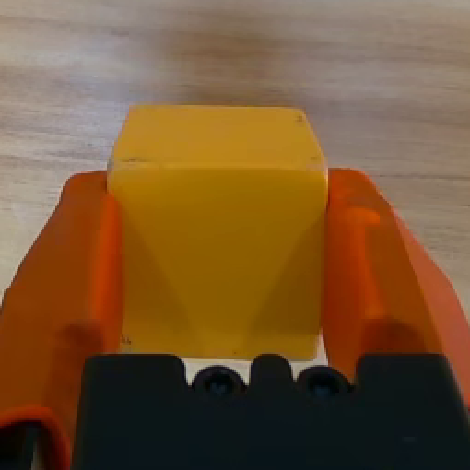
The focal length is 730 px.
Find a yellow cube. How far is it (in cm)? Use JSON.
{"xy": [218, 188], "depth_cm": 13.1}
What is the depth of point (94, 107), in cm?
23.5
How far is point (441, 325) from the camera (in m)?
0.101
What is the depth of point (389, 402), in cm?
7.7
